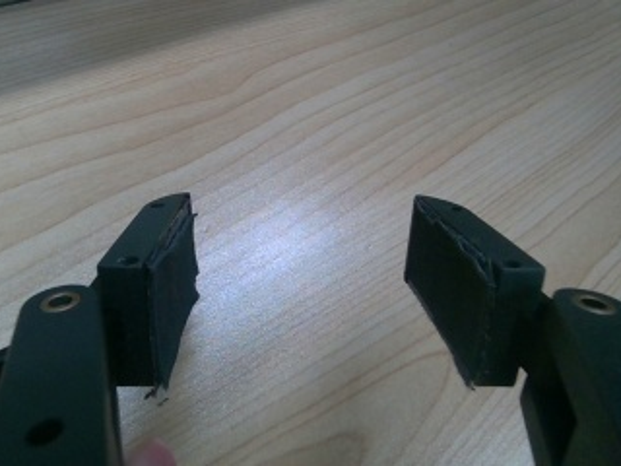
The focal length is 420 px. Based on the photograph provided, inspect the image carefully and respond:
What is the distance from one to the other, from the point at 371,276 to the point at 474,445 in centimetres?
5.6

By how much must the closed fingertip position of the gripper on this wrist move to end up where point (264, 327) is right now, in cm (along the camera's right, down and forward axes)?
(-1.4, 2.6, 1.1)

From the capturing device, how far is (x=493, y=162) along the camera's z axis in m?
0.183

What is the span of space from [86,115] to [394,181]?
114 mm

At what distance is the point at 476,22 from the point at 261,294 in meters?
0.199

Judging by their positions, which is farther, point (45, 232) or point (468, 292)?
point (45, 232)

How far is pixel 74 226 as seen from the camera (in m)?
0.121

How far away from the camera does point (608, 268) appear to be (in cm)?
17.1

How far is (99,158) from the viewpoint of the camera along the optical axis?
0.134 meters

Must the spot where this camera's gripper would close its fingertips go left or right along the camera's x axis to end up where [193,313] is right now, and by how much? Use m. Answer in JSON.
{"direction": "left", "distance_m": 0.034}

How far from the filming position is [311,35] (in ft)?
0.632

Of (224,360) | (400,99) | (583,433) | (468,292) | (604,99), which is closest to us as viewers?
(583,433)

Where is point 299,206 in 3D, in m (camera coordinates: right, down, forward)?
(-0.004, -0.009, 0.146)

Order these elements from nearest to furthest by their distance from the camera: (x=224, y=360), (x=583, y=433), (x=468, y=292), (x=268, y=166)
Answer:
1. (x=583, y=433)
2. (x=468, y=292)
3. (x=224, y=360)
4. (x=268, y=166)

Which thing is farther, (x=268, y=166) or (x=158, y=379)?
(x=268, y=166)

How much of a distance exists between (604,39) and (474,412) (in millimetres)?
245

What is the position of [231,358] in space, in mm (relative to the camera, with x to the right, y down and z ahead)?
(-22, 35, 116)

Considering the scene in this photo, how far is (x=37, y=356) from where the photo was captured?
0.187 ft

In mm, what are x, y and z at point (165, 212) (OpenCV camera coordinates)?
(-32, -5, 91)

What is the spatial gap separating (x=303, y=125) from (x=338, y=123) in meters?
0.015

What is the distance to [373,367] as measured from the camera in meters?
0.126

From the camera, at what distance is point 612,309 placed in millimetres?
72

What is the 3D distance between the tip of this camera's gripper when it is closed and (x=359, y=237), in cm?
3.8

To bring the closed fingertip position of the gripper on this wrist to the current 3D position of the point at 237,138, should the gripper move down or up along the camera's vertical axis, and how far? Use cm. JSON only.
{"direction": "up", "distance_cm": 3.7}

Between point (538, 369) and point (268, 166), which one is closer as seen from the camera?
point (538, 369)

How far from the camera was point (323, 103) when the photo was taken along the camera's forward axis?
173 mm
